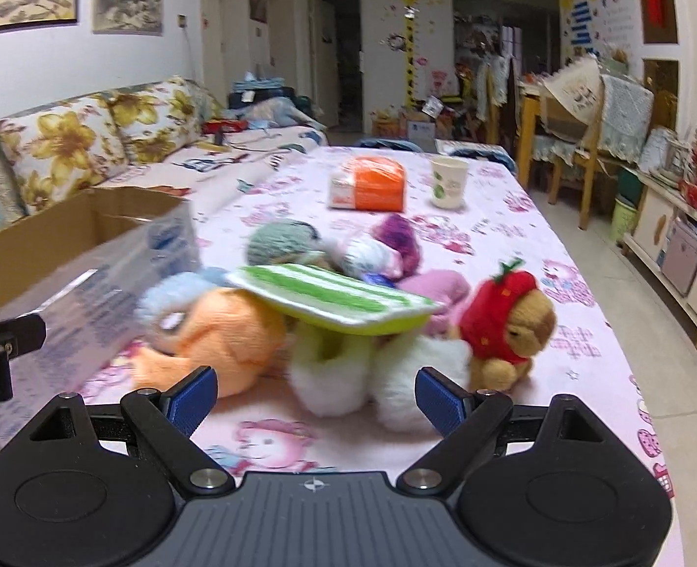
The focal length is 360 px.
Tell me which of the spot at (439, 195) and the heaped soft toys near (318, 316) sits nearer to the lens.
The heaped soft toys near (318, 316).
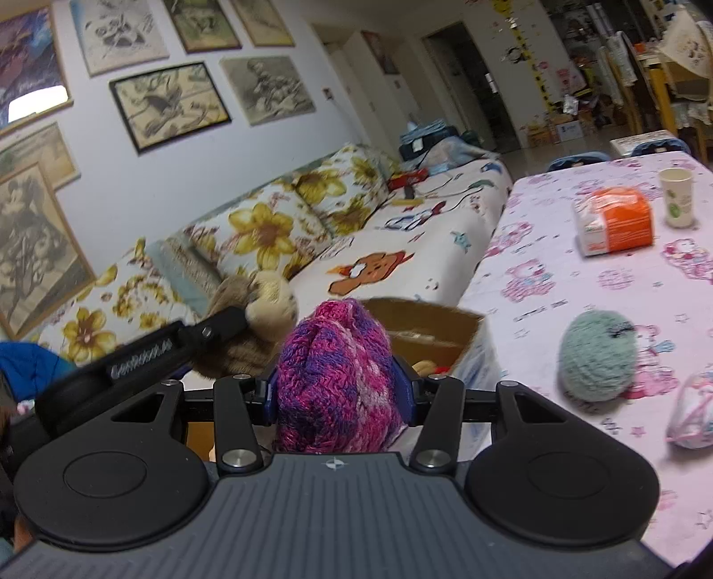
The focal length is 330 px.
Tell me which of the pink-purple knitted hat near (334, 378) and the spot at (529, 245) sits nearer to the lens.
The pink-purple knitted hat near (334, 378).
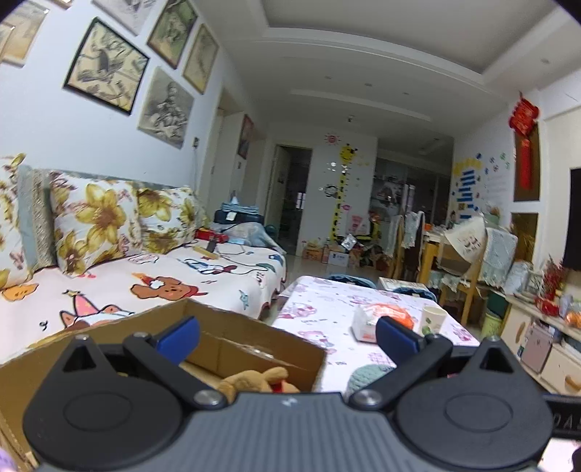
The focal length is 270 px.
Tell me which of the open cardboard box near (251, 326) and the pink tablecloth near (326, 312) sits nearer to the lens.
The open cardboard box.
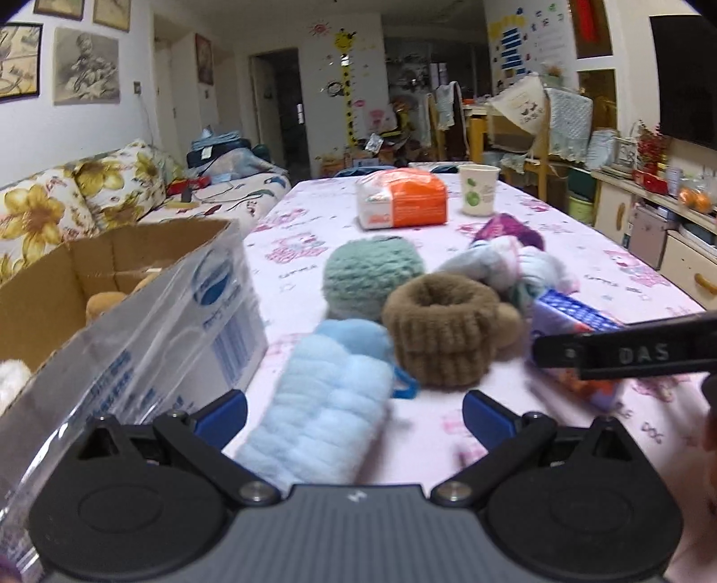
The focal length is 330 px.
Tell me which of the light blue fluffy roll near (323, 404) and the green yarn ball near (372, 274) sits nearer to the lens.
The light blue fluffy roll.
